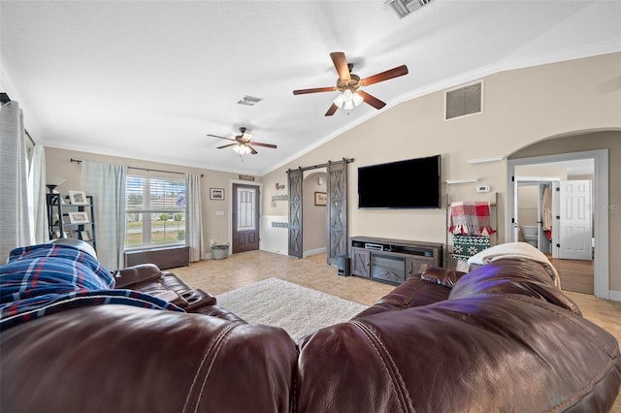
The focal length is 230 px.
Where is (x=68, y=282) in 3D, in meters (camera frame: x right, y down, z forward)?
(-1.13, 0.36, 1.08)

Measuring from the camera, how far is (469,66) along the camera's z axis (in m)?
3.24

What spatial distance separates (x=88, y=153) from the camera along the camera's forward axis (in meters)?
4.38

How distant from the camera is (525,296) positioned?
80cm

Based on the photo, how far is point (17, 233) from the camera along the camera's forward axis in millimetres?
1856

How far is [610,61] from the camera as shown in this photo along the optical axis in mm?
2584

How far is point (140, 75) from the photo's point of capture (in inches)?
102

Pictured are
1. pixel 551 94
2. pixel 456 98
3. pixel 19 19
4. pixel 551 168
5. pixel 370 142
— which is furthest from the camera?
pixel 551 168

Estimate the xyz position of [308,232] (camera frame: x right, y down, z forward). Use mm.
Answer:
(-65, 689, 6184)

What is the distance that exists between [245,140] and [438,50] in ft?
10.2

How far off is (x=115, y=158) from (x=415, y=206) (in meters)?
5.82

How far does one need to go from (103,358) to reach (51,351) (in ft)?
0.34

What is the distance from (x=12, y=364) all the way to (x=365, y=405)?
608mm

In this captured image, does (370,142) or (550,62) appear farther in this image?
(370,142)

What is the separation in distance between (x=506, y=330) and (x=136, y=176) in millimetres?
6143

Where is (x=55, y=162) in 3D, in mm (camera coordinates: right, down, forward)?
(-4490, -778, 4066)

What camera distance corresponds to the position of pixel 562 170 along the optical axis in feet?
18.4

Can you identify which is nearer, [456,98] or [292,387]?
[292,387]

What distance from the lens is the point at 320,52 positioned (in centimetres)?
262

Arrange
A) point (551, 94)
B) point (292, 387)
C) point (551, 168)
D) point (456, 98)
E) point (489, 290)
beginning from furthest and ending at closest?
point (551, 168)
point (456, 98)
point (551, 94)
point (489, 290)
point (292, 387)

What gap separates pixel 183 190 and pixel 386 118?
15.9 feet

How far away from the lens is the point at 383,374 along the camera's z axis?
16.1 inches

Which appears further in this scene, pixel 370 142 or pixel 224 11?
pixel 370 142
